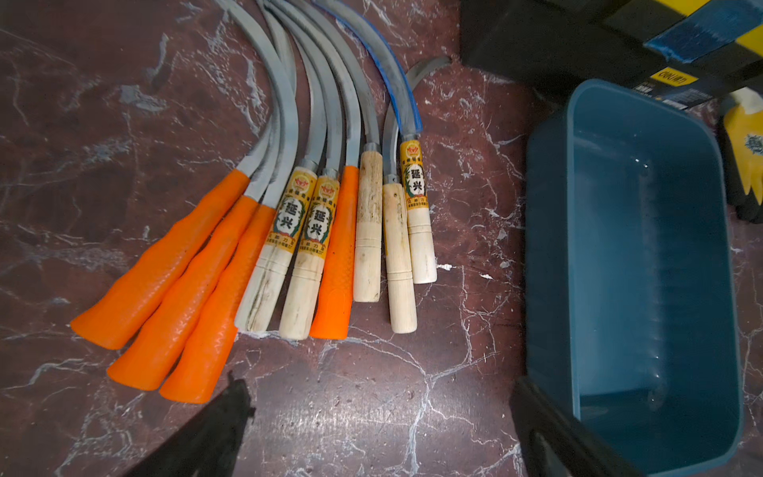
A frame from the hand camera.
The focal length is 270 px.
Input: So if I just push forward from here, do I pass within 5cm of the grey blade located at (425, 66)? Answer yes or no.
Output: No
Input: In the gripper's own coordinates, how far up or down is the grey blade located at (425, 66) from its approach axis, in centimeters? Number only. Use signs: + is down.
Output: -11.2
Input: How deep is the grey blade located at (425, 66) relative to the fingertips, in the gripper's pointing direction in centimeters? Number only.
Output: 27.5
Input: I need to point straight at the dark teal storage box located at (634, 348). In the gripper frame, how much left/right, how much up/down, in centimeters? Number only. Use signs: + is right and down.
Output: 32.5, 18.5
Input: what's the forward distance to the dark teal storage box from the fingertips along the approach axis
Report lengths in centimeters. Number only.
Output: 18.3
